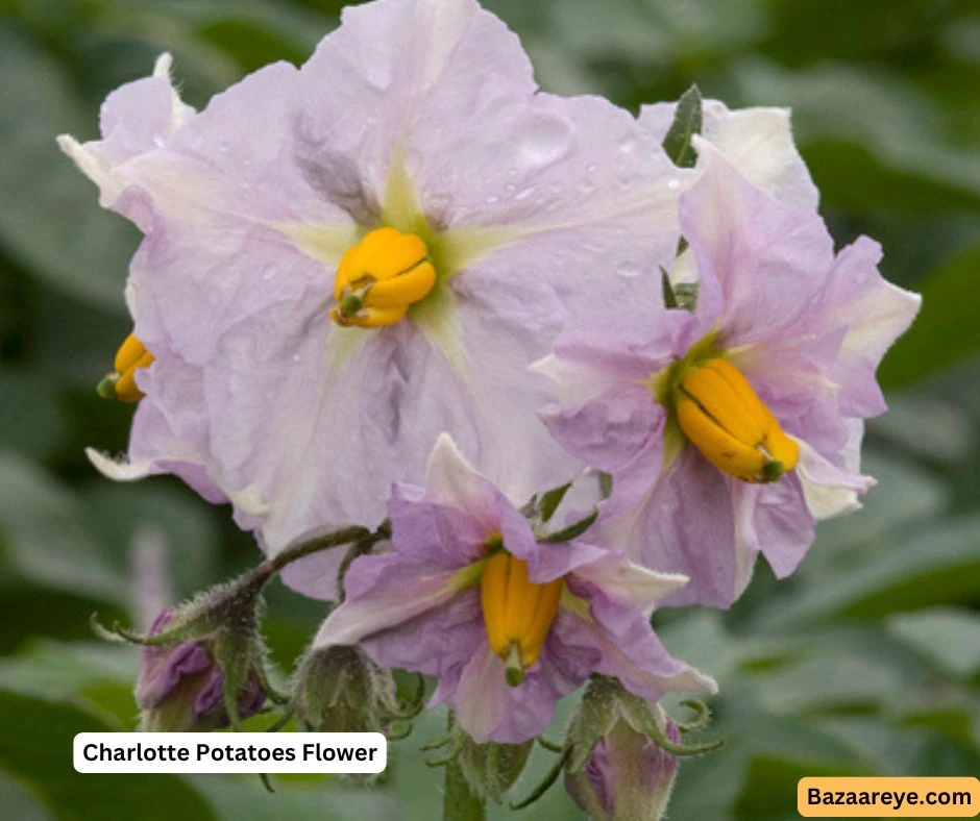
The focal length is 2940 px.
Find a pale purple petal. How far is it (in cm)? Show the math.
Location: (754, 253)
Edges: (697, 141), (793, 324)
Span in the image = √((793 − 697)² + (324 − 141)²) = 207 px
Real span ≈ 1.4 cm
Distance from the camera = focal length × real span / span in the image = 2940 × 1.4 / 207 = 19.9 cm
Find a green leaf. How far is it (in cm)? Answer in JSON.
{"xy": [684, 129], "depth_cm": 21.7}
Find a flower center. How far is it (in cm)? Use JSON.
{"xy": [516, 612], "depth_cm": 20.6}
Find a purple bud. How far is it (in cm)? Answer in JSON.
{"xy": [187, 687], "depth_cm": 22.4}
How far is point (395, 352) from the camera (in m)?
0.215
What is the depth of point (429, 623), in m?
0.210
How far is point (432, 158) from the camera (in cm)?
21.1
